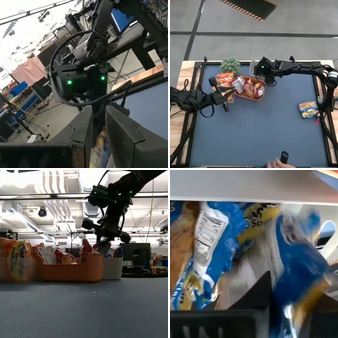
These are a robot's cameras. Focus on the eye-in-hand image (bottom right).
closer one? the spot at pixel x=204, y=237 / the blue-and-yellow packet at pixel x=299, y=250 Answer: the blue-and-yellow packet at pixel x=299, y=250
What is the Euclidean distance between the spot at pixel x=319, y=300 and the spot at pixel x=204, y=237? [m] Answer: 0.079 m
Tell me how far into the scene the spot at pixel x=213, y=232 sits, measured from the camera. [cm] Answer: 9.9 cm
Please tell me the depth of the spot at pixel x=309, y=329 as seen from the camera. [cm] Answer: 6.1 cm
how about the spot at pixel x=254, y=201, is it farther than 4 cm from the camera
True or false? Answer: true
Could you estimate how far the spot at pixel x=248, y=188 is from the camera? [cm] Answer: 9.6 cm
